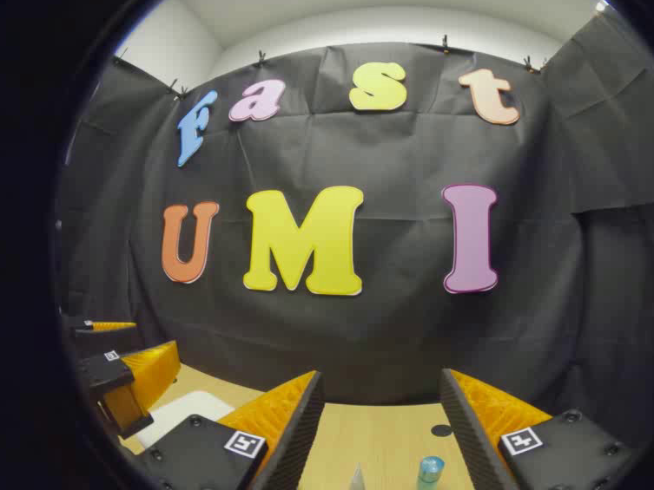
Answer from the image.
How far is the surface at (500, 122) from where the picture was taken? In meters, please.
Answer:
Roughly 0.713 m
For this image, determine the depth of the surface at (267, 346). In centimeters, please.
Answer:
Roughly 75.2 cm
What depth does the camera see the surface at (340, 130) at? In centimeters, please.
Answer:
Roughly 82.3 cm
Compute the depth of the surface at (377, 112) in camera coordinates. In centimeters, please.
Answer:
Roughly 80.4 cm
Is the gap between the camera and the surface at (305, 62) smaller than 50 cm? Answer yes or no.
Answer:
No
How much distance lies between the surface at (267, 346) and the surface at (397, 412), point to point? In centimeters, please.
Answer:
Roughly 42.8 cm
